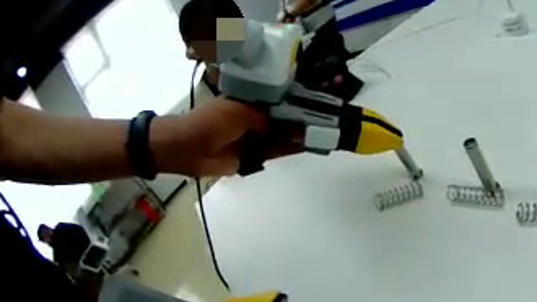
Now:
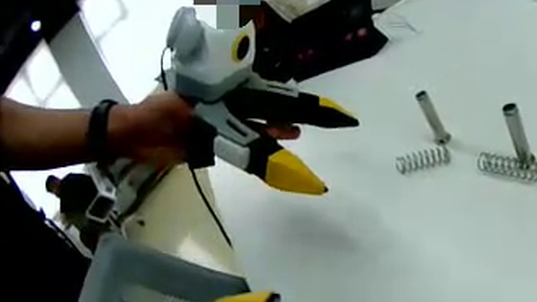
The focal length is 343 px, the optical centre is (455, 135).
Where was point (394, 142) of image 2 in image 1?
[372, 181]
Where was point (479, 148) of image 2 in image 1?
[447, 181]
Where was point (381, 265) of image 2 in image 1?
[366, 294]
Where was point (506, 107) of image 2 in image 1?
[467, 142]
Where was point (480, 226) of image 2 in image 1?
[452, 251]
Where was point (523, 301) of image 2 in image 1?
out of view
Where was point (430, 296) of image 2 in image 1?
out of view
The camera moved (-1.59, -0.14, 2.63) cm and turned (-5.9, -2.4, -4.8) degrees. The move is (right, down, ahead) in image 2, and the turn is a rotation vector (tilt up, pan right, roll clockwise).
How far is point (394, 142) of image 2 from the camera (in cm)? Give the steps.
Match in image 1: (372, 181)
Lens distortion: small
Without the rotation = (372, 181) rotated by (5.9, 2.4, 4.8) degrees = (386, 139)
Shift in x = 386 - 394 = -8 px, too small to triangulate
Depth by eye ~ 37.4 cm
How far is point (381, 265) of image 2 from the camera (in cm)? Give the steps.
Match in image 1: (366, 294)
Lens distortion: too large to triangulate
Depth by eye ~ 25.0 cm
